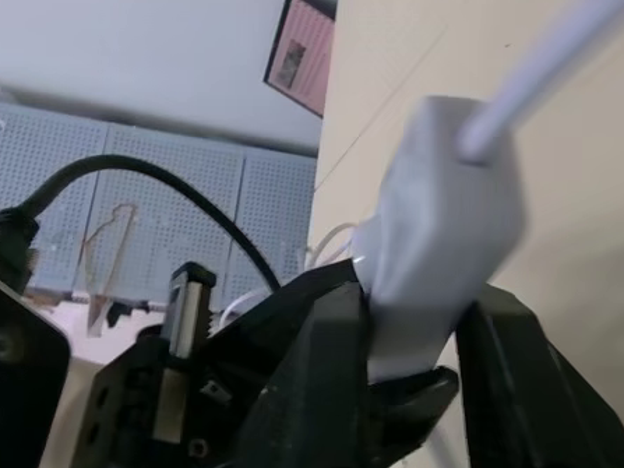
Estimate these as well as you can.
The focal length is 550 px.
Query: How far off is the spot at (162,467) from whoever took this picture in cm?
Result: 13.2
Query: Is the gap between the camera and the spot at (323,302) smaller than 6 cm? Answer yes or no.
Result: no
Query: Give me the depth of the spot at (122,467). (Unit: cm)
Result: 12.7
Query: When you look at this picture and think about how far things are from the camera, which would you say is nearer, the spot at (395,335) or the spot at (535,403)?
Result: spot at (535,403)
Query: Guess how far the spot at (419,213) is from the lens. (Unit: cm)
Result: 7.1
